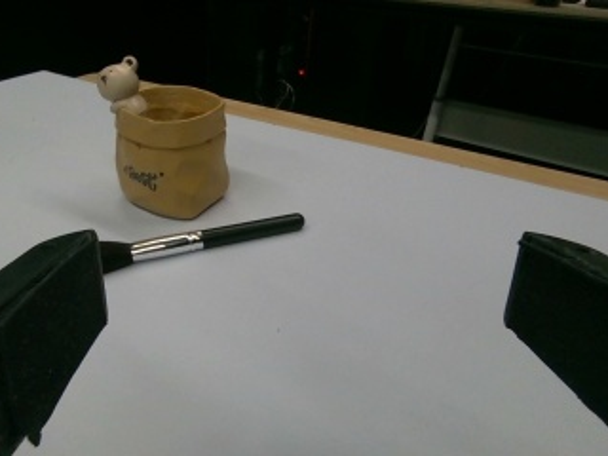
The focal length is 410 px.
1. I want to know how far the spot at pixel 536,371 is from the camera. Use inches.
about 8.3 inches
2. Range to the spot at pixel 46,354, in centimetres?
about 6.3 centimetres
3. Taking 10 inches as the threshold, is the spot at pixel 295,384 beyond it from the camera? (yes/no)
no
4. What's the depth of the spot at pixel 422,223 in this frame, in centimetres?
about 31.7 centimetres
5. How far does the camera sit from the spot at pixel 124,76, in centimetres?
about 25.6 centimetres
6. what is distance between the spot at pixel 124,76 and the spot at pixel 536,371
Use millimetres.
about 287 millimetres
